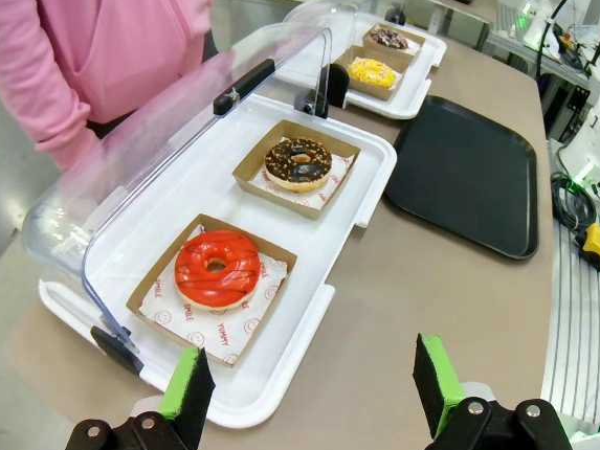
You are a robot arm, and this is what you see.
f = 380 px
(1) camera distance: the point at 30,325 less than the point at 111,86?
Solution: Yes.
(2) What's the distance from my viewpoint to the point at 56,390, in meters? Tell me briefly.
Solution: About 0.320 metres from the camera.
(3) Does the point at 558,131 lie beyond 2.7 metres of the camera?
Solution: No.
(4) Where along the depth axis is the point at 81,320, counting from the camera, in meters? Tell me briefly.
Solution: 0.354 metres, roughly.
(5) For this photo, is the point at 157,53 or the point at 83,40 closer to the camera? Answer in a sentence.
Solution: The point at 83,40 is nearer.
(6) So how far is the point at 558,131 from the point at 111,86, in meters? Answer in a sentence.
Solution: My estimate is 2.151 metres.
